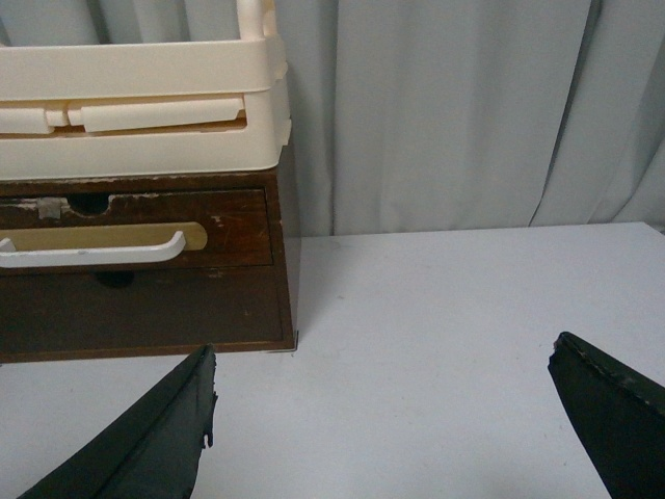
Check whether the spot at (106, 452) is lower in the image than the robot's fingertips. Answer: Yes.
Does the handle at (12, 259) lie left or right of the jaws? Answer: Measured against the claw, the handle at (12, 259) lies left.
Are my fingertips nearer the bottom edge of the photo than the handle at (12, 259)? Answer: Yes.
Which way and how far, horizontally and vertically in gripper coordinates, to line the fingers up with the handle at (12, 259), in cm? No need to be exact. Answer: Aligning the claw with the handle at (12, 259) in the end effector's frame takes 29 centimeters to the left and 12 centimeters down.
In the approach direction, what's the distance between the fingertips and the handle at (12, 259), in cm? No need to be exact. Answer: Along where the gripper points, the separation between its tips and the handle at (12, 259) is 24 centimeters.
